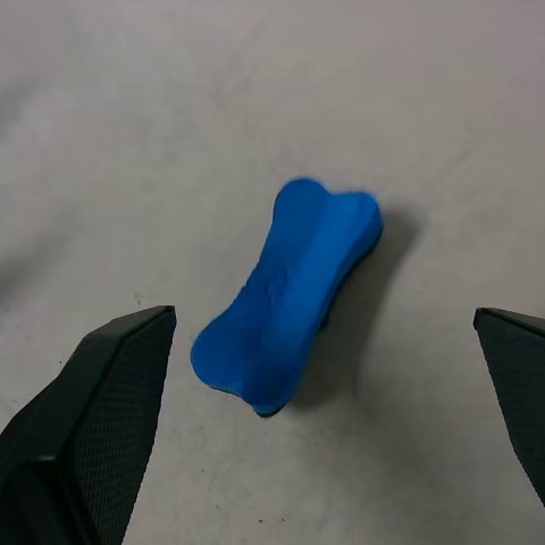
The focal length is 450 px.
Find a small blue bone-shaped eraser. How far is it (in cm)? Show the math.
Location: (285, 296)
Endpoints: (229, 393), (343, 192)
Size in the image = √((343 − 229)² + (393 − 192)²) = 231 px
Real size ≈ 6.9 cm
Distance from the camera = focal length × real size / size in the image = 450 × 6.9 / 231 = 13.4 cm
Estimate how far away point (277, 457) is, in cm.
13.6
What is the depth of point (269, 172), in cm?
17.5
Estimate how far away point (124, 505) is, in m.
0.070
